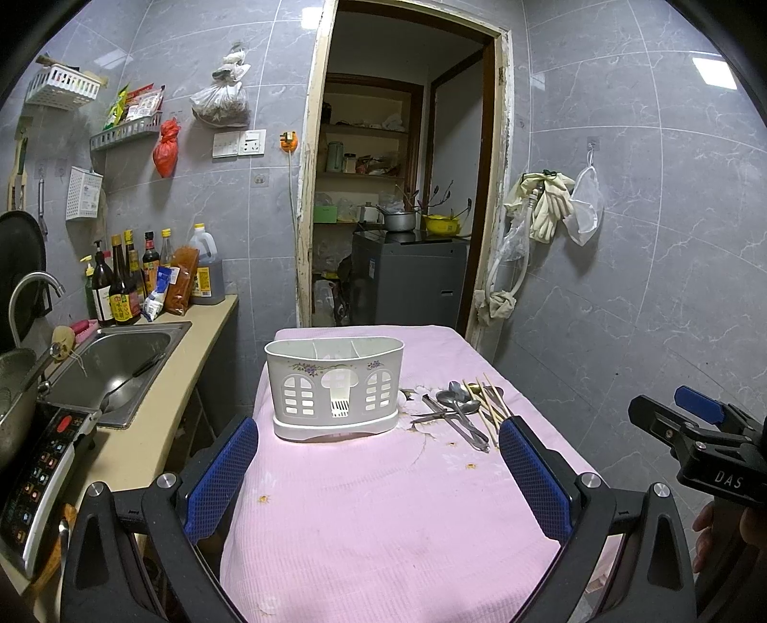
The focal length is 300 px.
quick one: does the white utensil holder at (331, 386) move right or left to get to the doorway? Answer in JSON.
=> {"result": "right"}
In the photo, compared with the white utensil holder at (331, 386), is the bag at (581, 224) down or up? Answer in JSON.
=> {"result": "up"}
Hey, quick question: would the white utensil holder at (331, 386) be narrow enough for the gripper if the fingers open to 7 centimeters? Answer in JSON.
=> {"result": false}
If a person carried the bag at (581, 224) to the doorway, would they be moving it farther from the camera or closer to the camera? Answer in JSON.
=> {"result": "farther"}
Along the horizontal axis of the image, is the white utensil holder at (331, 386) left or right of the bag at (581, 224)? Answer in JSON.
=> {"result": "left"}
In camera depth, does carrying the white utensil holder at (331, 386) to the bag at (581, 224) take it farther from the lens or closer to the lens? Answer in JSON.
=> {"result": "farther"}
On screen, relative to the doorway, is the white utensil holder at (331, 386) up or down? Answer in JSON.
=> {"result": "down"}
